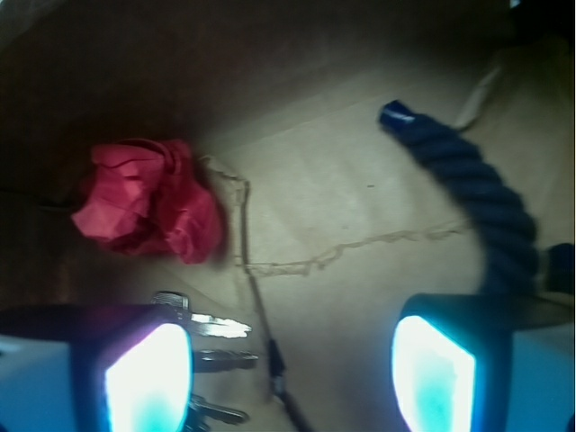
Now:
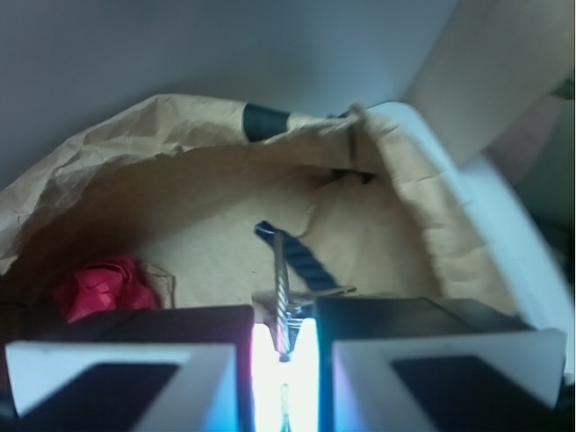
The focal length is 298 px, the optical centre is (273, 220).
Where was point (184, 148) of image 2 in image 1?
out of view
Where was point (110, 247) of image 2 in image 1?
[163, 133]
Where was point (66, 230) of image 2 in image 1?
[90, 86]
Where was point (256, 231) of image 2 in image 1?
[380, 119]
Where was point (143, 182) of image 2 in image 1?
[207, 17]
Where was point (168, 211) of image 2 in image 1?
[245, 84]
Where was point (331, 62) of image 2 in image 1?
out of view
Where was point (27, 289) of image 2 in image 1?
[49, 178]
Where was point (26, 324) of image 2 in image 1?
[55, 228]
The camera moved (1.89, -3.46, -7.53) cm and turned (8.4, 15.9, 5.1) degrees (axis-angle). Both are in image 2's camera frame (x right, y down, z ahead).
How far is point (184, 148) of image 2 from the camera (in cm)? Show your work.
Match in image 1: out of view, so can't triangulate
Depth ≈ 14.7 cm
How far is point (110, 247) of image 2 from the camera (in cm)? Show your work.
Match in image 1: (163, 133)
Lens distortion: small
Corrected for the turn = (163, 133) rotated by (-8.4, -15.9, -5.1) degrees = (54, 184)
Disparity in y = 184 − 247 = -63 px
Pixels from centre = 184 − 220 = -36 px
Depth = (focal length × move down − pixels from centre × move ahead) / disparity = (298 × (-3.46) − (-36) × (-7.53)) / (-63) = (-1031.08 − 271.08) / (-63) = -1302.16 / (-63) = 20.7 cm
